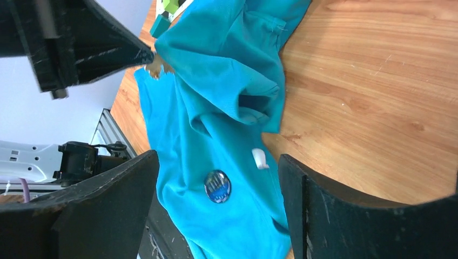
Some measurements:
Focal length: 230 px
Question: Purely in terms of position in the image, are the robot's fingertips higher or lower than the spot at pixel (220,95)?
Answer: lower

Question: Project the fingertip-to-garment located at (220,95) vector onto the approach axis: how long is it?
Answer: 0.071 m

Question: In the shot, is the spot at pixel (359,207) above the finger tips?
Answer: no

